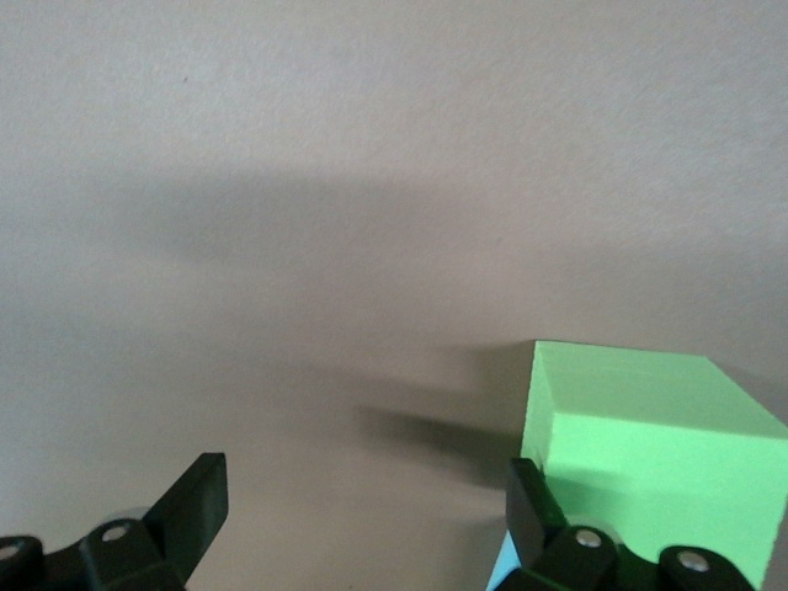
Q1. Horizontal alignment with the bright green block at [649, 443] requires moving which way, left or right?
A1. right

